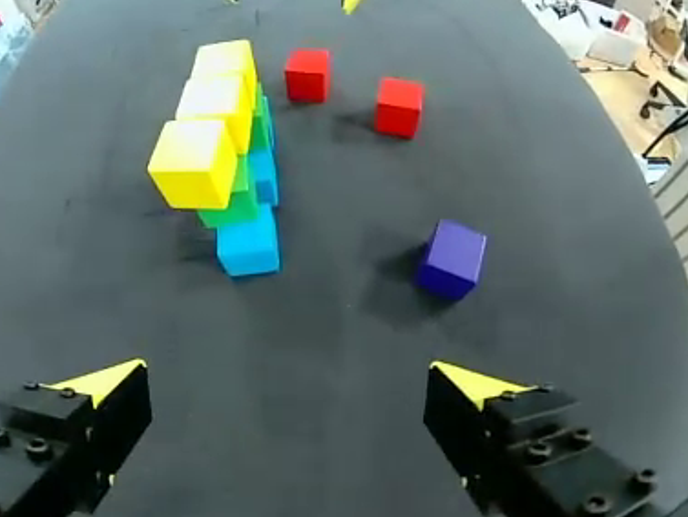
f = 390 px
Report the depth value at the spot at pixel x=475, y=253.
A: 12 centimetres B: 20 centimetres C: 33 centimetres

B

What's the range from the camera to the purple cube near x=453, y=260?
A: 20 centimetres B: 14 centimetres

A

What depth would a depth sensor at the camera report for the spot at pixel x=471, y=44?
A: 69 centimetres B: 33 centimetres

B

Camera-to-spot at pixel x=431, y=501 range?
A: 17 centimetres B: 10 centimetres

A

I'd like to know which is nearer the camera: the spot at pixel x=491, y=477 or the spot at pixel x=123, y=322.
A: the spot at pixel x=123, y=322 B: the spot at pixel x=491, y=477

B

